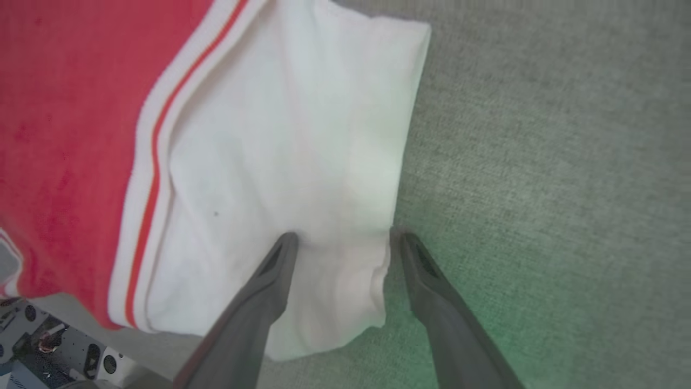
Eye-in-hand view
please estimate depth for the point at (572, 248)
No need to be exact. 8 centimeters
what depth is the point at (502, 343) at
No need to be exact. 9 centimeters
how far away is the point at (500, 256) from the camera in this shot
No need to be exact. 9 centimeters
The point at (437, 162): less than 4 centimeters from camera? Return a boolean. false
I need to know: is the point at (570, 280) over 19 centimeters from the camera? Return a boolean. false
